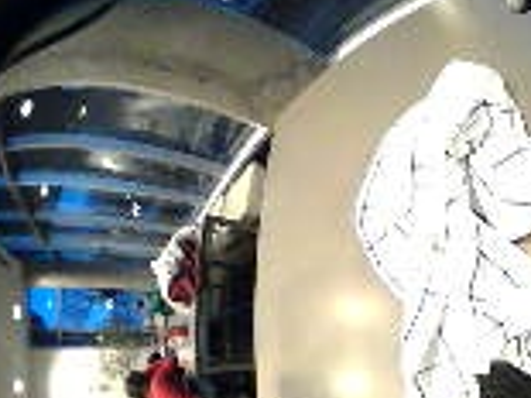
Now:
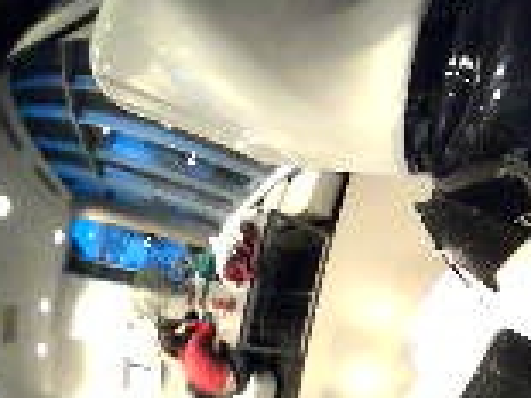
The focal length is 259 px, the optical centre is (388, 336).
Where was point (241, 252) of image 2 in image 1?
[183, 268]
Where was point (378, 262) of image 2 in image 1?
[313, 197]
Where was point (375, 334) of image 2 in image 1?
[323, 278]
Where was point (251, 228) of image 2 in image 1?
[190, 242]
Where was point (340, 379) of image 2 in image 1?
[294, 354]
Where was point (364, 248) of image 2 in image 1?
[296, 193]
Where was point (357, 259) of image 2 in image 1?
[290, 207]
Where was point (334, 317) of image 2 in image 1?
[275, 284]
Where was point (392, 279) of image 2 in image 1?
[331, 206]
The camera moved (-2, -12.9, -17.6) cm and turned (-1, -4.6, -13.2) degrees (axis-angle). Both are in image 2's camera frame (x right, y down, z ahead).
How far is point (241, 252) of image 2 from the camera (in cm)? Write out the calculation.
In image 1: (183, 268)
Lens distortion: too large to triangulate
Estimated depth ≈ 148.3 cm
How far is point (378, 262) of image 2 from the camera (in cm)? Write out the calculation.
In image 1: (313, 197)
Lens distortion: too large to triangulate
Estimated depth ≈ 67.2 cm
